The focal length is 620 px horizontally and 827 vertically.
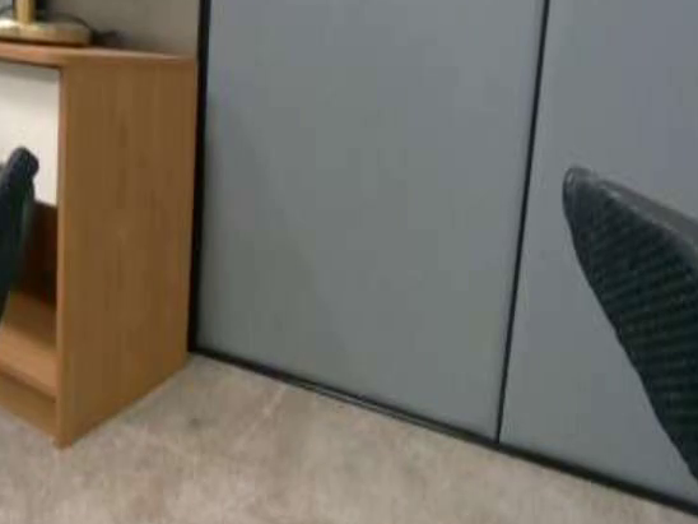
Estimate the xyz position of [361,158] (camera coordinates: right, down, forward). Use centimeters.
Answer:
(1.6, -12.8, 104.0)

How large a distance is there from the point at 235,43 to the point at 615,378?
2.375ft

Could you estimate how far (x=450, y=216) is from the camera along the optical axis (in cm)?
101.5

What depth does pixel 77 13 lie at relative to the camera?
3.671 ft

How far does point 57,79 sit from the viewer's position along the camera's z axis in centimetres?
75.9

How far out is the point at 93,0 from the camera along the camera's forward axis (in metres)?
1.105

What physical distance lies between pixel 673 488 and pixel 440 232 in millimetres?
423

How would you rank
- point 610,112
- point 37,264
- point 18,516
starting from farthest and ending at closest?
1. point 37,264
2. point 610,112
3. point 18,516

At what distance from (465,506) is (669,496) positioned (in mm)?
310

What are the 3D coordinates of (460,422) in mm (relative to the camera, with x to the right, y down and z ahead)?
(175, 196, 1062)

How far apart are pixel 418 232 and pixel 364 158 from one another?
126 mm

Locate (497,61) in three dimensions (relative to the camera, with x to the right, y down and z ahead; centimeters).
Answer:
(22.0, -22.7, 96.3)

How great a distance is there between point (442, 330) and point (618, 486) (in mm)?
300

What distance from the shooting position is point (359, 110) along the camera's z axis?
40.46 inches

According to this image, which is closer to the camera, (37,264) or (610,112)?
(610,112)

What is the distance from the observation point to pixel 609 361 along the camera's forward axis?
979mm

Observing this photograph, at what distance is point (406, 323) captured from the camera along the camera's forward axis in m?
1.062

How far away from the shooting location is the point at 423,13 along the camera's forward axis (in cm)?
97.9

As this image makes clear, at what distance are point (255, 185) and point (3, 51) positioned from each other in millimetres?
458

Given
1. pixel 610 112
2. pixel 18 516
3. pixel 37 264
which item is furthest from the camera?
pixel 37 264

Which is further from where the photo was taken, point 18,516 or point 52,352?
point 52,352

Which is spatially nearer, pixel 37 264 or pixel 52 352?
pixel 52 352

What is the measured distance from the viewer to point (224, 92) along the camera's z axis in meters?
1.084
